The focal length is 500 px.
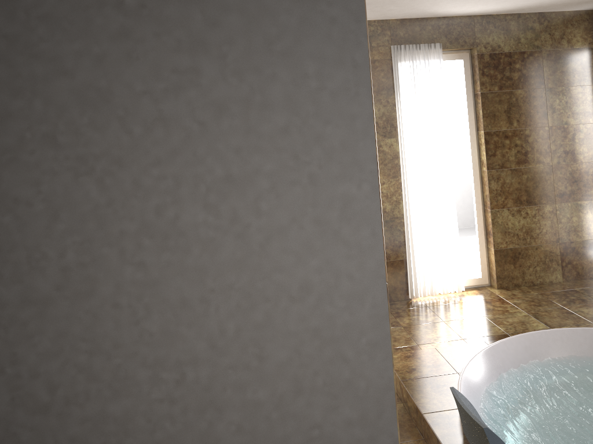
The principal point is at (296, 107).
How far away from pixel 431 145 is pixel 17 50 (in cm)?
425

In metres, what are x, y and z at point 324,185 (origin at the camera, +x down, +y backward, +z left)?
(0.08, -0.52, -0.03)

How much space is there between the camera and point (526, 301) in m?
4.17

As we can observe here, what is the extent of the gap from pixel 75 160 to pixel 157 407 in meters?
0.25

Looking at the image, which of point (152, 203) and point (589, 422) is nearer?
point (152, 203)

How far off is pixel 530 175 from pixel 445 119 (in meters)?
0.97

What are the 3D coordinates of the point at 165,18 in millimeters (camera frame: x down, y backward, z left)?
(-90, -507, 133)

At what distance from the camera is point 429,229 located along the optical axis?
4.41 m

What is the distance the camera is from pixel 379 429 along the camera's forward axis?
0.51m

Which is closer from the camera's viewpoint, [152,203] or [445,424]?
[152,203]

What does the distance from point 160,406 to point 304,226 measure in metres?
0.22

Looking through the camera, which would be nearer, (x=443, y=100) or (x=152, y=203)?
(x=152, y=203)

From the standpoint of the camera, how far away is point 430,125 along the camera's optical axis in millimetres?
4499

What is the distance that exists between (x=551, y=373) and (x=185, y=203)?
10.4ft

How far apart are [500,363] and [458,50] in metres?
2.69

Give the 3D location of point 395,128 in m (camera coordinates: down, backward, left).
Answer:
(0.19, -4.46, -0.89)

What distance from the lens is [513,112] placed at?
460 cm

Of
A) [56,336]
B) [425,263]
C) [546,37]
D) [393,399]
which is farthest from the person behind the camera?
[546,37]

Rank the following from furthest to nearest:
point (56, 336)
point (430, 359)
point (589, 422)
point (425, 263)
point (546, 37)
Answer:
point (546, 37) → point (425, 263) → point (430, 359) → point (589, 422) → point (56, 336)

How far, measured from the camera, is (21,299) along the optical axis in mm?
479

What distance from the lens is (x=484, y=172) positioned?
458 centimetres

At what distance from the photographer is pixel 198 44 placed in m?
0.51

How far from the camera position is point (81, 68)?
496 millimetres
